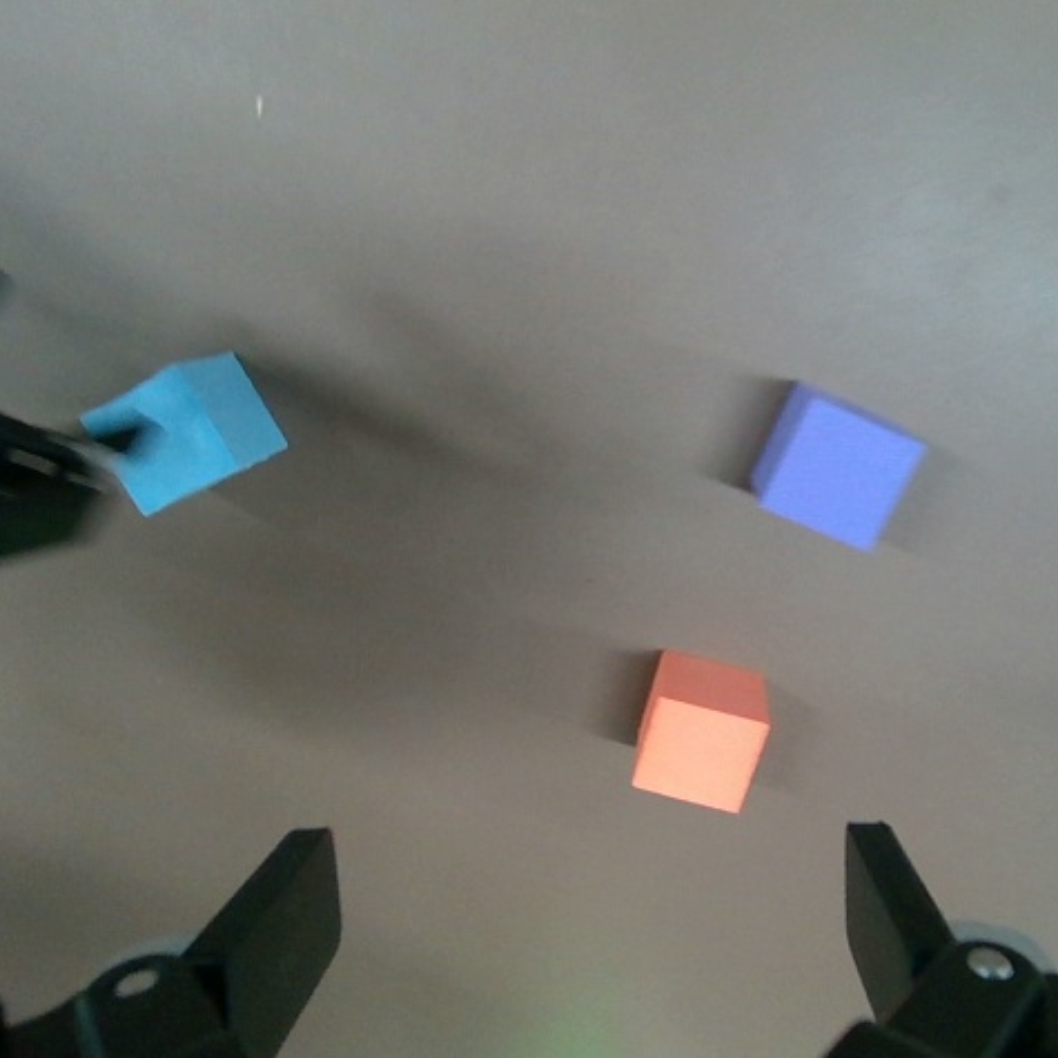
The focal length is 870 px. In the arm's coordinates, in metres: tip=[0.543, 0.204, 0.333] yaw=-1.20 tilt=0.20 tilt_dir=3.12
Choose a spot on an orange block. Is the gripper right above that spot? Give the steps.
Orange block: at (704, 725)
Spot straight below the gripper: (669, 454)
Offset right in the picture ≈ 0.021 m
Offset up in the picture ≈ -0.137 m
Picture right, in the arm's axes = (cos(yaw), sin(yaw)) = (cos(-1.20), sin(-1.20)) = (0.362, -0.932)
Picture up, in the arm's axes = (-sin(yaw), cos(yaw)) = (0.932, 0.362)
Move = offset right × picture right + offset up × picture up = 0.021 × (0.362, -0.932) + (-0.137) × (0.932, 0.362) = (-0.120, -0.069) m
Goal = tip + move = (0.543, 0.204) + (-0.120, -0.069) = (0.423, 0.135) m
Length of the move = √((-0.120)² + (-0.069)²) = 0.138 m
Lined up (within 0.02 m)? 0.138 ≥ 0.02, so no
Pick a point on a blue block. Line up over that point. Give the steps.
Blue block: at (834, 468)
Spot straight below the gripper: (669, 454)
Offset right in the picture ≈ 0.083 m
Offset up in the picture ≈ 0.006 m
Picture right, in the arm's axes = (cos(yaw), sin(yaw)) = (cos(-1.20), sin(-1.20)) = (0.362, -0.932)
Picture up, in the arm's axes = (-sin(yaw), cos(yaw)) = (0.932, 0.362)
Move = offset right × picture right + offset up × picture up = 0.083 × (0.362, -0.932) + 0.006 × (0.932, 0.362) = (0.036, -0.075) m
Goal = tip + move = (0.543, 0.204) + (0.036, -0.075) = (0.579, 0.129) m
Length of the move = √(0.036² + (-0.075)²) = 0.083 m
Lined up to begin with (within 0.02 m)? 0.083 ≥ 0.02, so no
